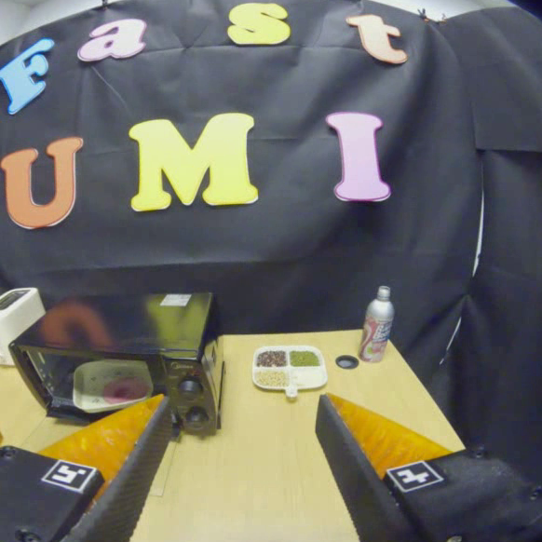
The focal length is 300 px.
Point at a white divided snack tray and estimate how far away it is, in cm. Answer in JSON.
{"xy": [302, 375], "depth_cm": 58.3}
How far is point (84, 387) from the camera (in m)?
0.453
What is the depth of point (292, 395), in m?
0.524
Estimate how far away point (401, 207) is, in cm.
73.6
